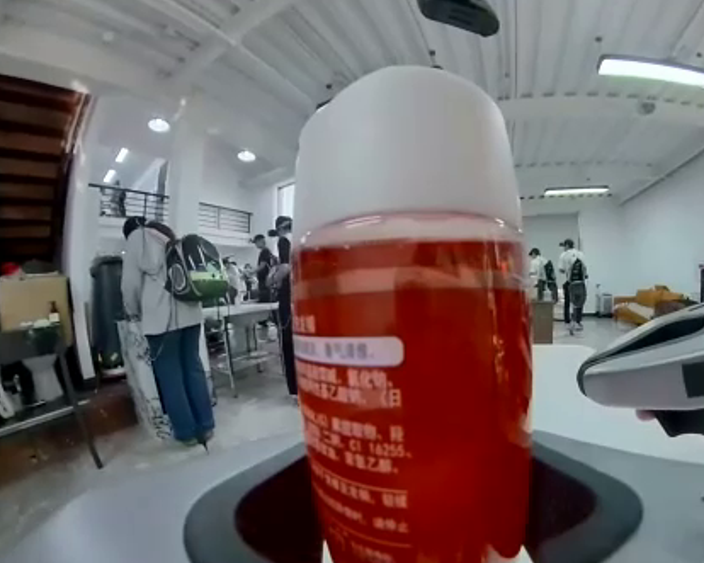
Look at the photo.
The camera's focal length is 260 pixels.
- the spot at pixel 284,111 to the bottle at 415,383 dist: 3.35 metres
- the spot at pixel 247,332 to the spot at pixel 210,125 straight line: 2.22 metres
- nearer of the spot at pixel 555,92 and the bottle at 415,383: the bottle at 415,383
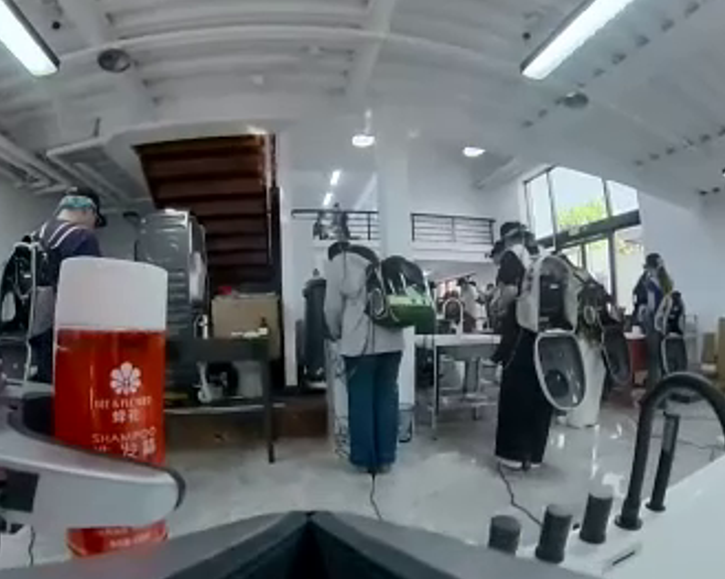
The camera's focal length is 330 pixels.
- the spot at pixel 602,410 to the spot at pixel 364,93 dist: 3.48 metres
- the spot at pixel 417,428 to the spot at pixel 402,117 straight line: 2.78 metres
- nearer of the spot at pixel 347,141 and the spot at pixel 56,113: the spot at pixel 56,113
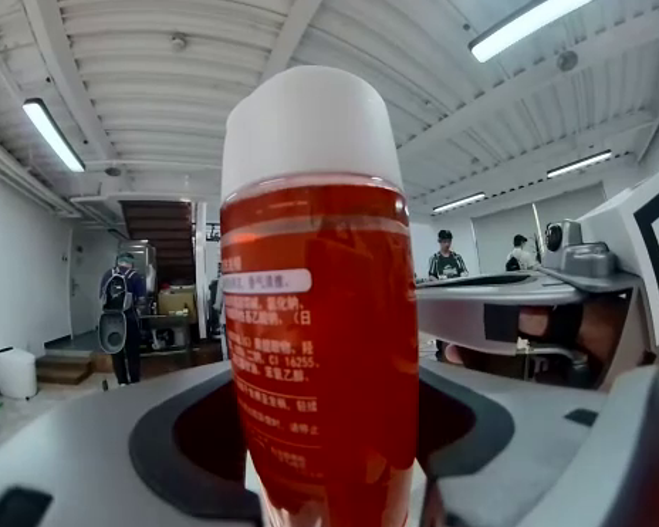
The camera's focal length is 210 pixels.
- the spot at pixel 212,352 to the bottle at 320,348 dist: 3.57 metres
- the spot at pixel 414,183 to the spot at pixel 419,128 straight line: 1.67 metres
- nearer of the spot at pixel 179,355 and the bottle at 320,348: the bottle at 320,348
